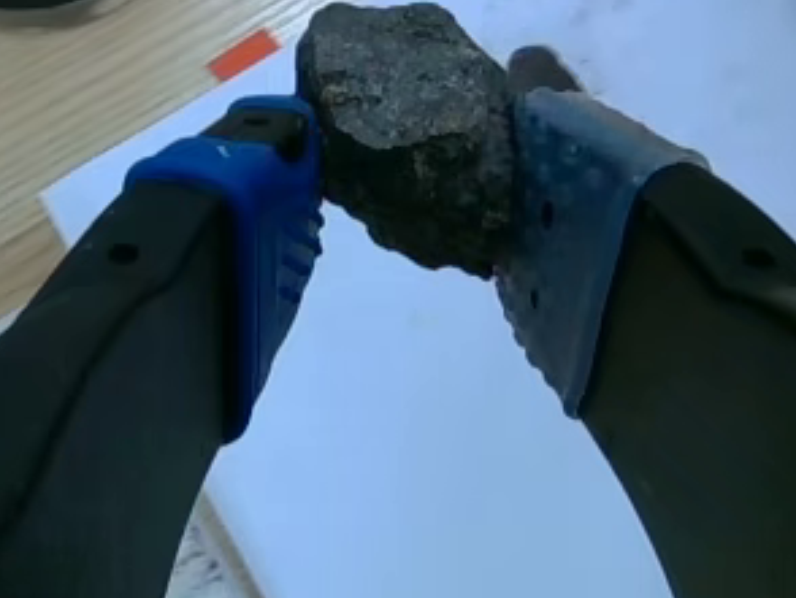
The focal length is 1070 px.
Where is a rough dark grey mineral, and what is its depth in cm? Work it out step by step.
Location: (407, 96)
Edges: (401, 10), (409, 258)
Size in the image = sqrt((409 - 401)**2 + (258 - 10)**2) = 248 px
Actual size ~ 3.6 cm
Depth = focal length * actual size / size in the image = 1070 * 3.6 / 248 = 15.5 cm
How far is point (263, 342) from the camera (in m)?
0.129
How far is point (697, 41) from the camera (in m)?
0.298
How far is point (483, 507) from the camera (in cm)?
26.0
